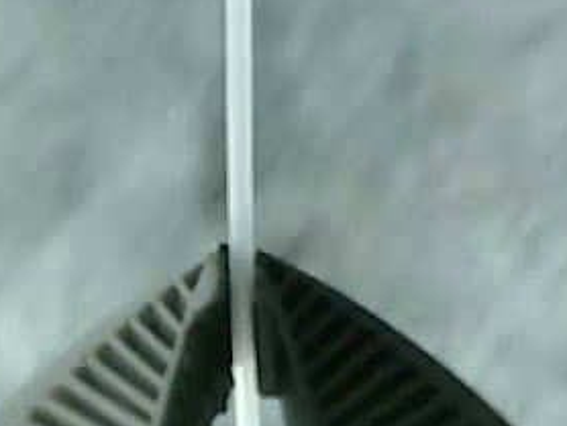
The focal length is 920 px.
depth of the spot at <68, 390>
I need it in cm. 10.4 cm
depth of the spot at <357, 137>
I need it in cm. 14.7 cm
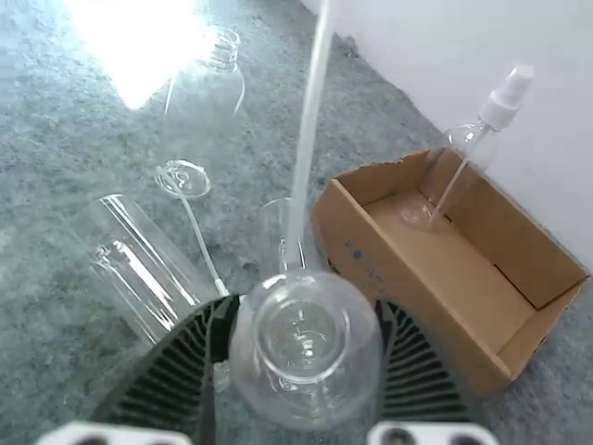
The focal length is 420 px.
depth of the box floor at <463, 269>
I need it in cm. 35.4 cm
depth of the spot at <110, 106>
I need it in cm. 32.5 cm
